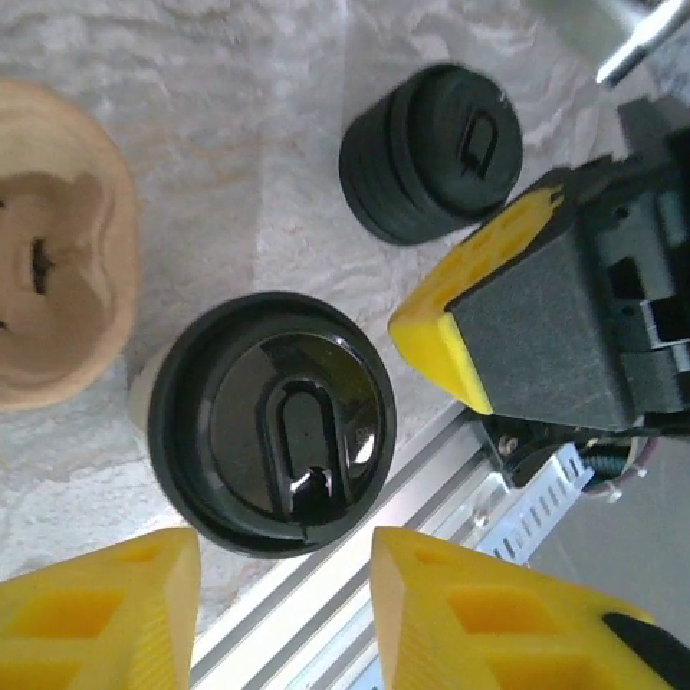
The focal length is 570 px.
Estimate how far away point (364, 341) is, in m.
0.19
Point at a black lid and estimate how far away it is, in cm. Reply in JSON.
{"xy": [272, 408], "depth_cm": 16.8}
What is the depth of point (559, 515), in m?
0.41
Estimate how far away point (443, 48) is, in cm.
37.7
